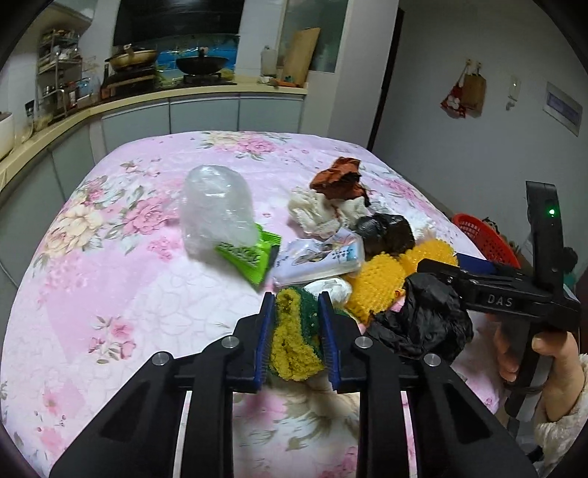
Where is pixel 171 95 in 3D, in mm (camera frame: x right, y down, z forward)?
(-585, -693, 821)

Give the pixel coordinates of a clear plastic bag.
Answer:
(217, 213)

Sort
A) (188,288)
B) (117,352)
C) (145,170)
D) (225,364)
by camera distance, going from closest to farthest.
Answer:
(225,364) → (117,352) → (188,288) → (145,170)

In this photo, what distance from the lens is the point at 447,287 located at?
0.140m

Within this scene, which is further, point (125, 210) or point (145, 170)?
point (145, 170)

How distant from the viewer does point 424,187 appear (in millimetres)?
2037

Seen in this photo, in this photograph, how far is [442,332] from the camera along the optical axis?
4.60 inches

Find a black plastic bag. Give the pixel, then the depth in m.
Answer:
[424,320], 0.124 m

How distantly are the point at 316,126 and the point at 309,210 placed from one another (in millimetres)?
1074

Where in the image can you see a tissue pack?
[324,257]

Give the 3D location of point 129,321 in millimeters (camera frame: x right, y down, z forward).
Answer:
(-131, 64, 137)

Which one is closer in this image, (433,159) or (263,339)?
(263,339)

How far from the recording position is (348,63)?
84.4cm

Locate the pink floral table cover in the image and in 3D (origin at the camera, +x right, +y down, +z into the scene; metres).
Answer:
(109, 294), at (-0.164, 0.049, 0.149)

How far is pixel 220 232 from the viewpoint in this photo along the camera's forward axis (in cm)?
17.0

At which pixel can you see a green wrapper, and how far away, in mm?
(250, 257), 186 mm

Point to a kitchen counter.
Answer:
(146, 98)

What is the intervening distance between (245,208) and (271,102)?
116.4cm

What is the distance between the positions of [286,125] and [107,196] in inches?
46.14

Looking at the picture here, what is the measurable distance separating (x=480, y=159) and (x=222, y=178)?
7.116 feet

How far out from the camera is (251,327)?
8.4 cm

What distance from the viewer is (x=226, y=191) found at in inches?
6.64

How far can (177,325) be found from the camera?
0.481ft
